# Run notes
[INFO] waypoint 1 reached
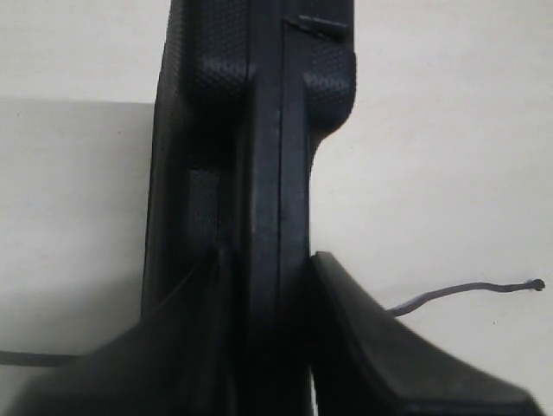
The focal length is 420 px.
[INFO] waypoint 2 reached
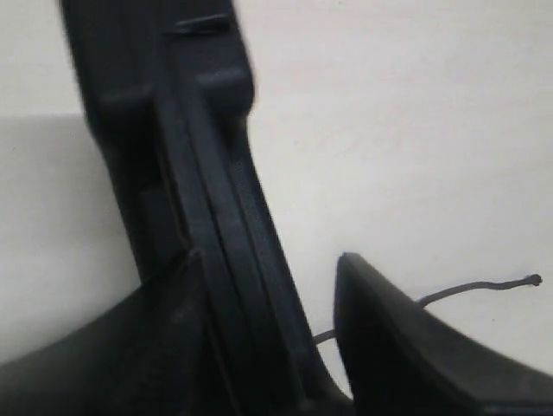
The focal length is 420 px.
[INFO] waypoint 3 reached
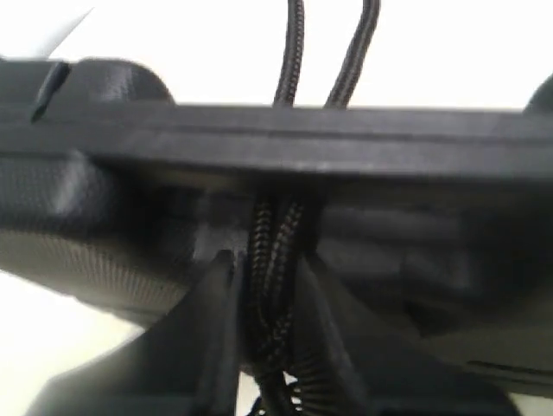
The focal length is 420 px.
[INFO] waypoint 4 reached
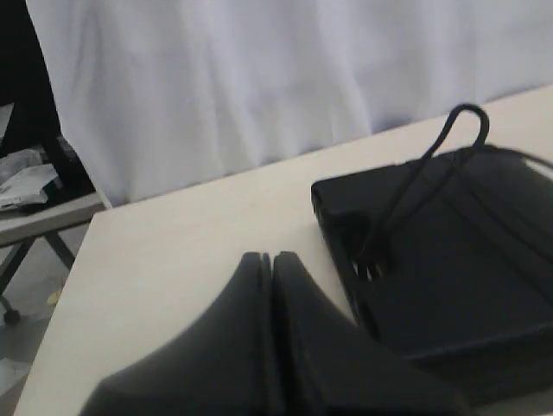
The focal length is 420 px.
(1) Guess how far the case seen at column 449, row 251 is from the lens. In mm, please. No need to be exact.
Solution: 337
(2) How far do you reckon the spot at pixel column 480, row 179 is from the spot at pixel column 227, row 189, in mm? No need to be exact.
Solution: 371
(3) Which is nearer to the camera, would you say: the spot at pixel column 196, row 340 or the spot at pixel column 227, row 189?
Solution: spot at pixel column 196, row 340
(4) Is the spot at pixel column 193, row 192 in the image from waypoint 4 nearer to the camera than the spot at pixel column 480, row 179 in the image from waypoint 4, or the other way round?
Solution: spot at pixel column 480, row 179 in the image from waypoint 4
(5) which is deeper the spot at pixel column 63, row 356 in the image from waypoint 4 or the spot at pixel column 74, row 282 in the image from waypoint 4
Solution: spot at pixel column 74, row 282 in the image from waypoint 4
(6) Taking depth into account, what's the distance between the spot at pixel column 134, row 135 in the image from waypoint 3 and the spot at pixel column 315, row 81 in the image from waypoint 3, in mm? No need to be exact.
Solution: 331
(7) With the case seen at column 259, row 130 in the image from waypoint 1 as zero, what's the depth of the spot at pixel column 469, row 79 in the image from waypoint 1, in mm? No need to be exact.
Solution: 410
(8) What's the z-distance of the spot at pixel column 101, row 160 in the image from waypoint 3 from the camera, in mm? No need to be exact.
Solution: 98
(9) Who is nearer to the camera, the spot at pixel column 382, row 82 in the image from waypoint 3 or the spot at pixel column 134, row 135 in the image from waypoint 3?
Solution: spot at pixel column 134, row 135 in the image from waypoint 3
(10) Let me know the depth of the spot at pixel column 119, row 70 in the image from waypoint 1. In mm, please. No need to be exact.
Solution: 334
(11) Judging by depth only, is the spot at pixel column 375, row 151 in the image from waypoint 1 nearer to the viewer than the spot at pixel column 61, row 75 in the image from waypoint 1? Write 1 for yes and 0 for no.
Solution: 0
